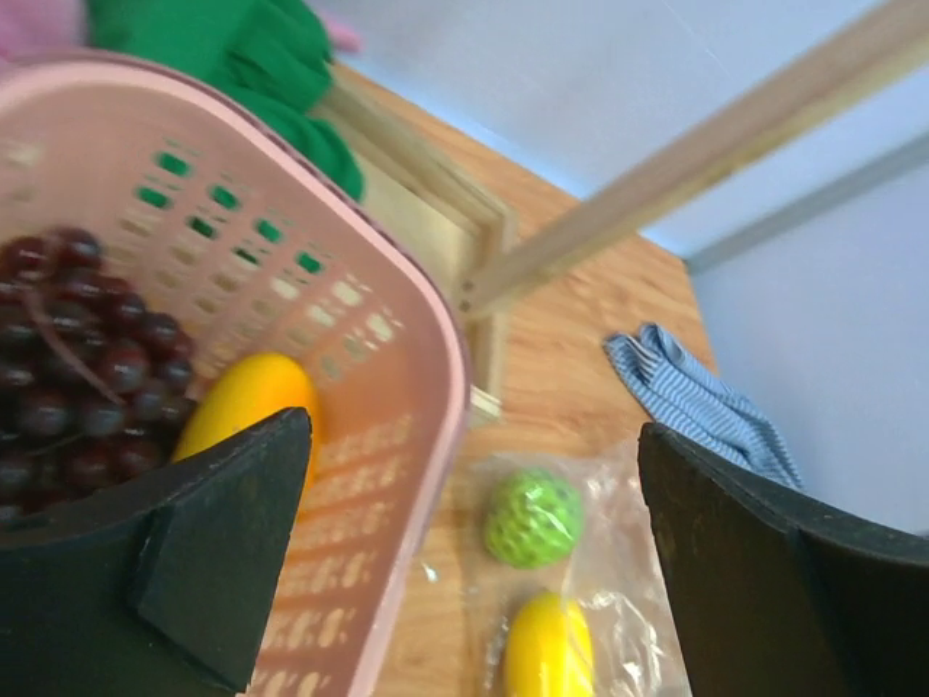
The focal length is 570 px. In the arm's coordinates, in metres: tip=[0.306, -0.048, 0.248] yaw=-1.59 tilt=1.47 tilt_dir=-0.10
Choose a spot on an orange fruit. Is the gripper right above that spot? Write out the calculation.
Orange fruit: at (248, 408)
Spot straight below the gripper: (184, 565)
Error right in the image ≈ -0.017 m, after correcting for the viewing angle (in raw pixels, the point is right of the landing spot)
Error up in the image ≈ 0.052 m
Image right, in the arm's axes = (cos(yaw), sin(yaw)) = (cos(-1.59), sin(-1.59)) = (-0.019, -1.000)
Image up, in the arm's axes = (-sin(yaw), cos(yaw)) = (1.000, -0.019)
Move = error right × image right + error up × image up = -0.017 × (-0.019, -1.000) + 0.052 × (1.000, -0.019) = (0.052, 0.016) m
Goal = tip + move = (0.306, -0.048) + (0.052, 0.016) = (0.358, -0.032) m
Length of the move = √(0.052² + 0.016²) = 0.054 m
Lined up (within 0.02 m)? 0.054 ≥ 0.02, so no
